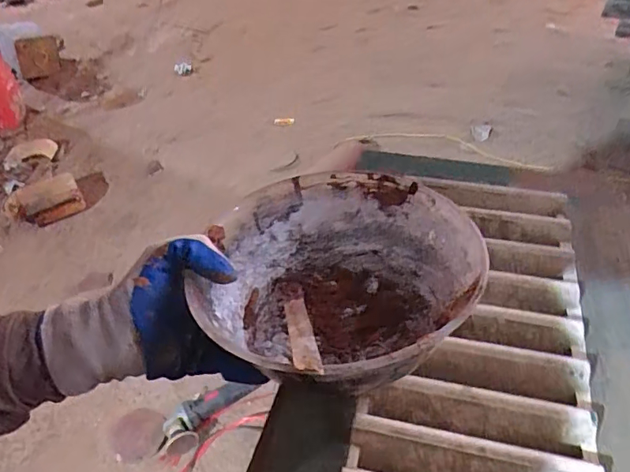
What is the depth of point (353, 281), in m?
0.341
